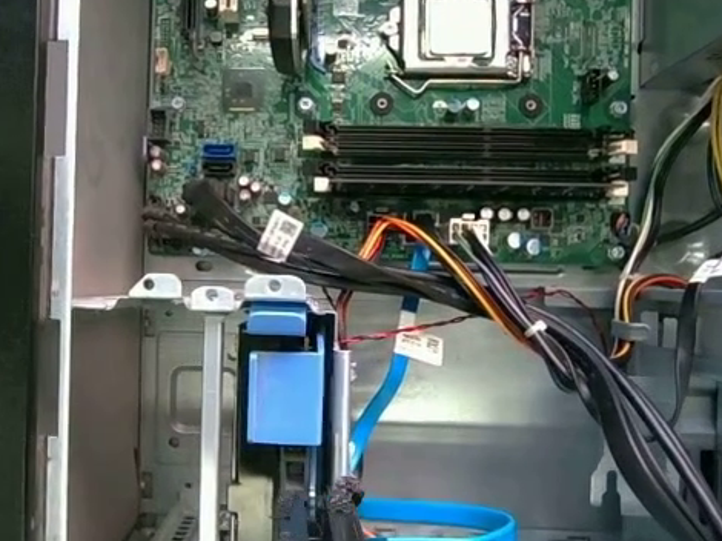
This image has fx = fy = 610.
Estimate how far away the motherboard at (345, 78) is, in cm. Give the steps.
Actual size ≈ 24.2 cm
Opposite edges: (152, 73), (633, 87)
Apparent size = √((633 - 152)² + (87 - 73)²) = 481 px
Distance from the camera = focal length × actual size / apparent size = 610 × 24.2 / 481 = 30.7 cm
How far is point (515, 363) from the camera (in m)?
0.323
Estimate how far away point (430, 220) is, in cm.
27.4
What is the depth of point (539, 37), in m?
0.304
